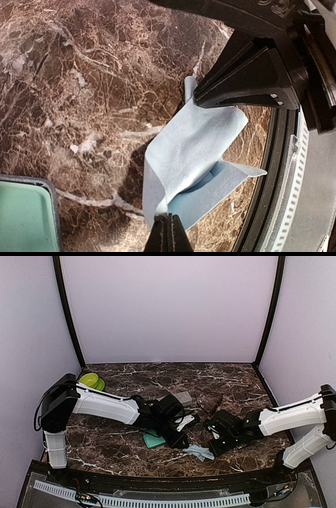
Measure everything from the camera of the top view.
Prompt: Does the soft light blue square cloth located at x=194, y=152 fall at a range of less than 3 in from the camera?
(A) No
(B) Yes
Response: A

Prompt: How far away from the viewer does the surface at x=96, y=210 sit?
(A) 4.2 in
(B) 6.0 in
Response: A

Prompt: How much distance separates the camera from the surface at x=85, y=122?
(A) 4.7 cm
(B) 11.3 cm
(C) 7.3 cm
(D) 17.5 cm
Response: B

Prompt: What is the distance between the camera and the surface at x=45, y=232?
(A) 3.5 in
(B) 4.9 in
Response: A

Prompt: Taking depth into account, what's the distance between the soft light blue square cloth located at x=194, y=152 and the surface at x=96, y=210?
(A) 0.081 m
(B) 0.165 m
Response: A

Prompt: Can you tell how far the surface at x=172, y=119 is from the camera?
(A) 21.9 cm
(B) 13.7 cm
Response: B

